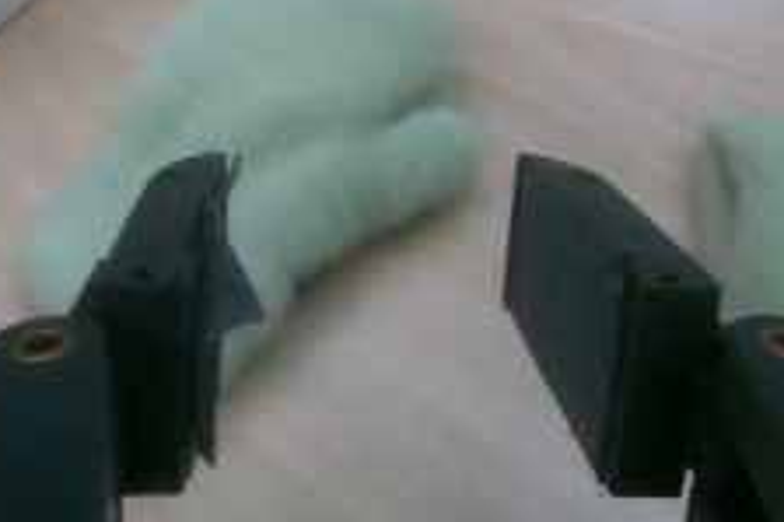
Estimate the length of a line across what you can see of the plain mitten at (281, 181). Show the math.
Actual size ~ 6.5 cm
Edge pixels: (134, 78), (366, 240)
Apparent size = sqrt((366 - 134)**2 + (240 - 78)**2) = 283 px
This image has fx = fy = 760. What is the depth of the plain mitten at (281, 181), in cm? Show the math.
Depth = focal length * actual size / apparent size = 760 * 6.5 / 283 = 17.5 cm
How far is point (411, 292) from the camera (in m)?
0.16
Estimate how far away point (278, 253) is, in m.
0.15
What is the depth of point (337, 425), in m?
0.15
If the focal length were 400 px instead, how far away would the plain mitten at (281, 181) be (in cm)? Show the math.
Depth = focal length * actual size / apparent size = 400 * 6.5 / 283 = 9.2 cm
